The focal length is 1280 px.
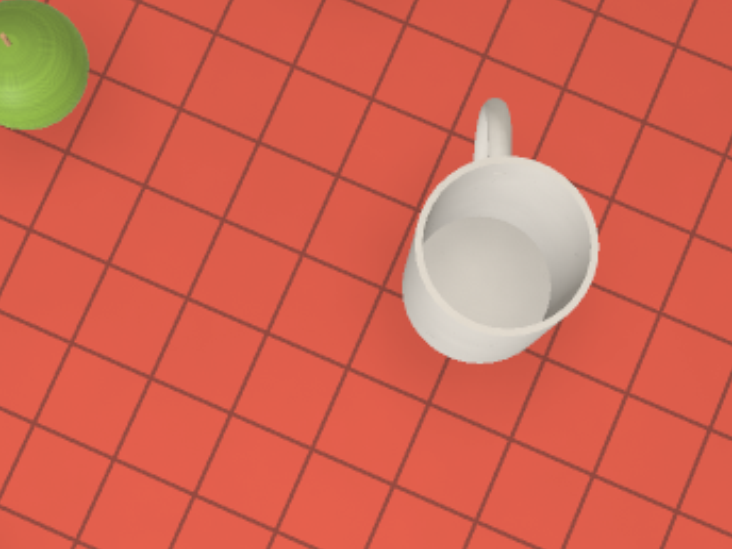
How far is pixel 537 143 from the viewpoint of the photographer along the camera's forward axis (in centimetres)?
62.7

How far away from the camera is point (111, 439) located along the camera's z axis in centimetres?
59.7

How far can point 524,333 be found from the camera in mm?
508

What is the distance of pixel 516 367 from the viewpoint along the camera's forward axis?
60.8 centimetres

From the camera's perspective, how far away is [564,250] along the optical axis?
568 mm

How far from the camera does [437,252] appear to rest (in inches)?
24.11

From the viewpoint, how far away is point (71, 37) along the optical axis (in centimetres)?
58.8

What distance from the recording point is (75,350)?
60.4 cm

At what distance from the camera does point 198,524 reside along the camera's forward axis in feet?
1.940
